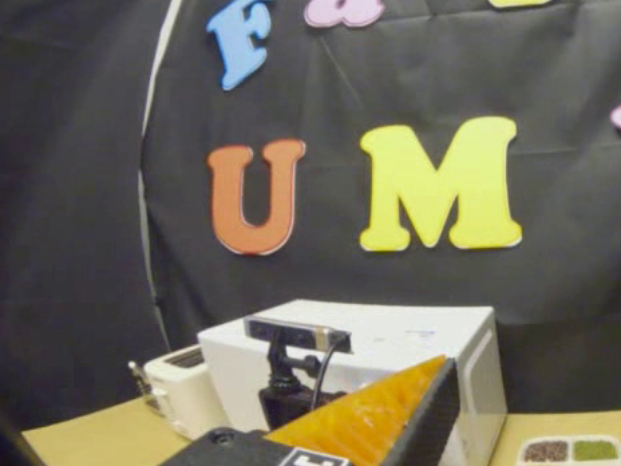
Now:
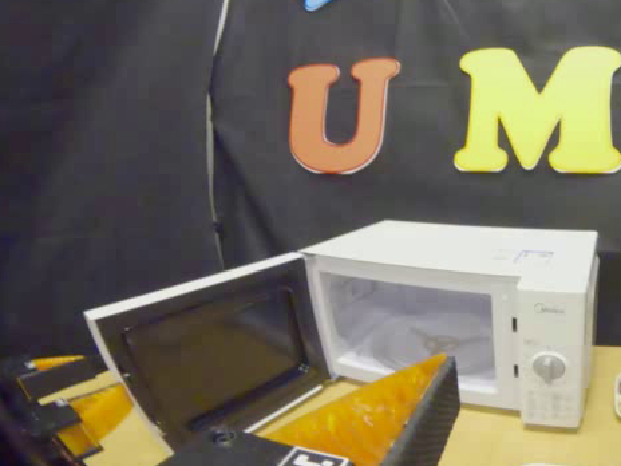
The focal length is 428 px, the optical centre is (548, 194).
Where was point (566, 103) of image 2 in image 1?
[463, 179]
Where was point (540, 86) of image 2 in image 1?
[436, 162]
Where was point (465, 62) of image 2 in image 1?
[365, 141]
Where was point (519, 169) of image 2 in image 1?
[422, 247]
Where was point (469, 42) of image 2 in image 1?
[368, 120]
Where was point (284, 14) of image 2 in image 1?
[204, 92]
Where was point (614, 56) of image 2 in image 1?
[509, 126]
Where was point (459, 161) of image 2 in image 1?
[365, 241]
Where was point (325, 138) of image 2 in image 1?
[244, 219]
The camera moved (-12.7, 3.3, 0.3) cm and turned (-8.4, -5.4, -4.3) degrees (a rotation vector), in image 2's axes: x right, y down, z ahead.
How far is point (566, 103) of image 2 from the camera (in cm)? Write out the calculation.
In image 1: (463, 179)
Lens distortion: too large to triangulate
Estimated depth: about 86.6 cm
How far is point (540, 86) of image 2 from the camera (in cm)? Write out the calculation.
In image 1: (436, 162)
Lens distortion: too large to triangulate
Estimated depth: about 87.5 cm
